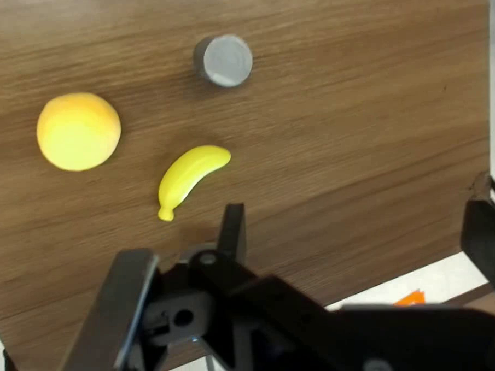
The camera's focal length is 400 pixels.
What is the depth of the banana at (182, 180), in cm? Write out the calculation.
Real span ~ 8.4 cm
Opposite edges: (159, 205), (217, 145)
Apparent span = sqrt((217 - 159)**2 + (205 - 145)**2) = 83 px
Depth = focal length * real span / apparent span = 400 * 8.4 / 83 = 40.5 cm
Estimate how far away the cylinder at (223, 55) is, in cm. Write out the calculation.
Real span ~ 4.2 cm
Opposite edges: (223, 35), (223, 86)
Apparent span = 86 - 35 = 51 px
Depth = focal length * real span / apparent span = 400 * 4.2 / 51 = 32.9 cm
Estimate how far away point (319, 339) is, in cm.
7.6
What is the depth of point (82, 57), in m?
0.363
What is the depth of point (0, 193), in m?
0.375
